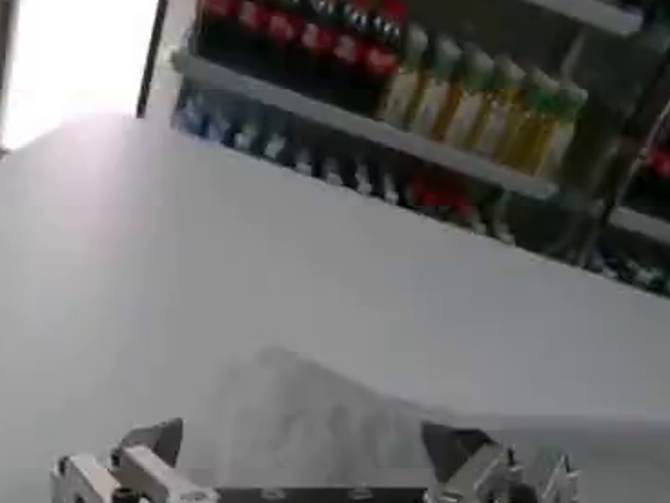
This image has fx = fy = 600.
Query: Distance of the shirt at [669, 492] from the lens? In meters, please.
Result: The camera is 0.340 m from the shirt at [669, 492].
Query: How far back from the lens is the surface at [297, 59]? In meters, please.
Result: About 1.298 m.
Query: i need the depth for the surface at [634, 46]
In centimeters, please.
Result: Close to 130.9 cm.
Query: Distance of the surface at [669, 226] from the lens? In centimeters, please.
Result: 142.0 cm from the camera.
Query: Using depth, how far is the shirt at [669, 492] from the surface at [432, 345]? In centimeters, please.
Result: About 15.0 cm.
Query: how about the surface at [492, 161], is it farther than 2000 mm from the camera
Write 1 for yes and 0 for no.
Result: 0
